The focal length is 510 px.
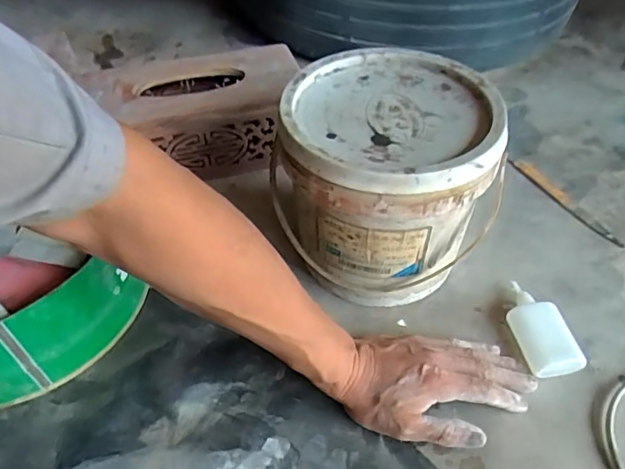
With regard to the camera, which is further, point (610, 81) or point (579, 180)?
point (610, 81)

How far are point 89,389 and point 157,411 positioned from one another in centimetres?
7.5

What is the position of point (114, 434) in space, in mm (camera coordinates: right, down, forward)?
(-158, 162, 405)

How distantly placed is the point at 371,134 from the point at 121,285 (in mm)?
259

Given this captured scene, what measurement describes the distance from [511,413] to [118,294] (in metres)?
0.364

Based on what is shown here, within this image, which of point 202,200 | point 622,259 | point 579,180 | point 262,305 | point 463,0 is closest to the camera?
point 202,200

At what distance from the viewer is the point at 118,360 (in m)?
0.471

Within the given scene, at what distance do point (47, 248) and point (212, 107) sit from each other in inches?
9.41

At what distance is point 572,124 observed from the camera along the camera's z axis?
0.725 meters

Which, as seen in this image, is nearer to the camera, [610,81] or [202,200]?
[202,200]

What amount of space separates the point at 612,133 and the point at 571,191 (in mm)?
150

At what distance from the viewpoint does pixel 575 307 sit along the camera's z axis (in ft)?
1.604

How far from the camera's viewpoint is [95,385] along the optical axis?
1.485ft

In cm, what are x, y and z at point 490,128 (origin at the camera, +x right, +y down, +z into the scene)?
(14.2, -8.2, 41.0)

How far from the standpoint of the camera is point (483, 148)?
0.393 m

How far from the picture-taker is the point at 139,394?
434mm

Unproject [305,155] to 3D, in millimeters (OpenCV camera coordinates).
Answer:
(-4, -60, 407)

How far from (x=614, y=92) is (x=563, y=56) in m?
0.122

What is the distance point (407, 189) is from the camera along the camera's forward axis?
15.17 inches

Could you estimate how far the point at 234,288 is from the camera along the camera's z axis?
32.9cm

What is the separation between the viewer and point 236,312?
0.338m

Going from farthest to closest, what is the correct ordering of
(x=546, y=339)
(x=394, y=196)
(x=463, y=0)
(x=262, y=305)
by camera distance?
(x=463, y=0) > (x=546, y=339) > (x=394, y=196) > (x=262, y=305)

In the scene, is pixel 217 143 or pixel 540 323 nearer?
pixel 540 323
